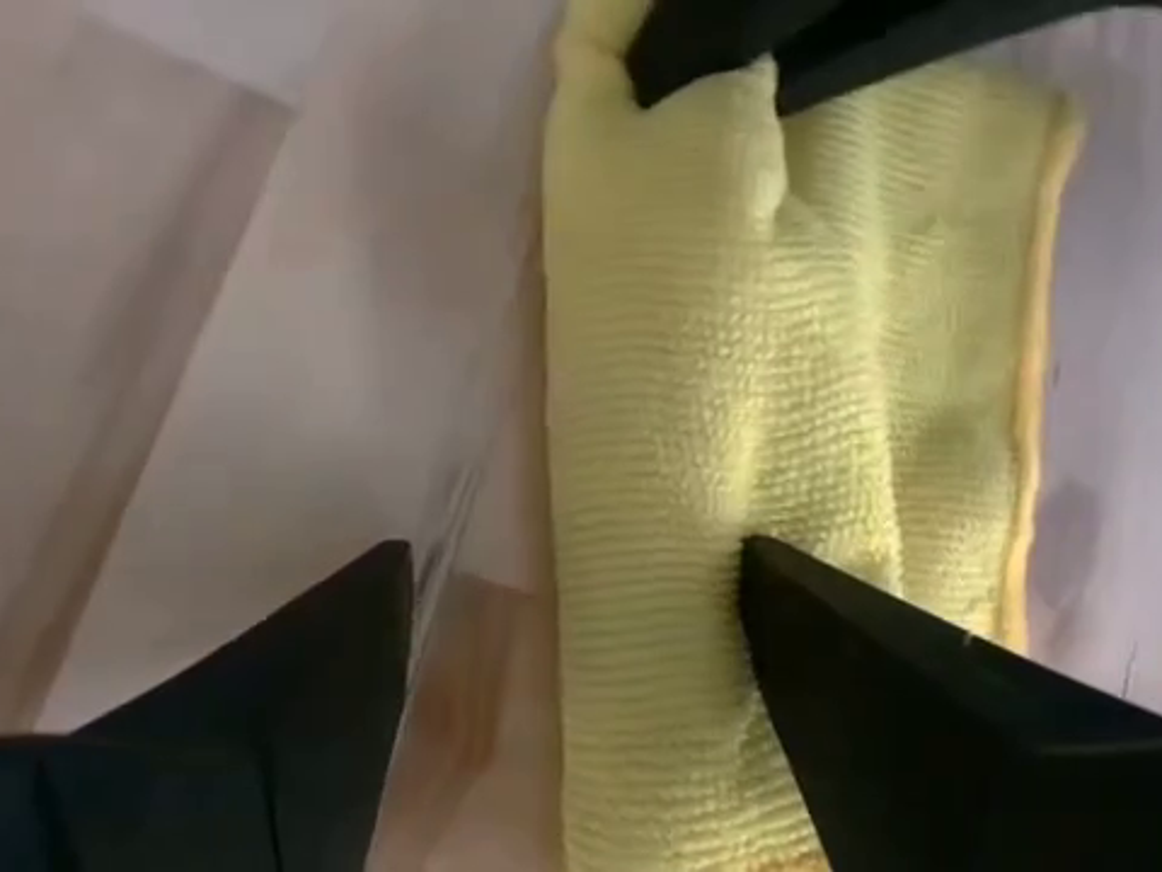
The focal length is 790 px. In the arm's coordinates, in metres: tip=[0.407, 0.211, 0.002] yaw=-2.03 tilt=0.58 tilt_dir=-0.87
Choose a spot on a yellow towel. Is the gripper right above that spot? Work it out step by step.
Yellow towel: at (797, 257)
Where the gripper would land: (582, 574)
Error right in the picture ≈ 0.030 m
Error up in the picture ≈ 0.045 m
Picture right, in the arm's axes = (cos(yaw), sin(yaw)) = (cos(-2.03), sin(-2.03)) = (-0.443, -0.896)
Picture up, in the arm's axes = (-sin(yaw), cos(yaw)) = (0.896, -0.443)
Move = error right × picture right + error up × picture up = 0.030 × (-0.443, -0.896) + 0.045 × (0.896, -0.443) = (0.027, -0.047) m
Target = tip + move = (0.407, 0.211) + (0.027, -0.047) = (0.434, 0.164) m
Length of the move = √(0.027² + (-0.047)²) = 0.054 m
Lined up (within 0.02 m)? 0.054 ≥ 0.02, so no
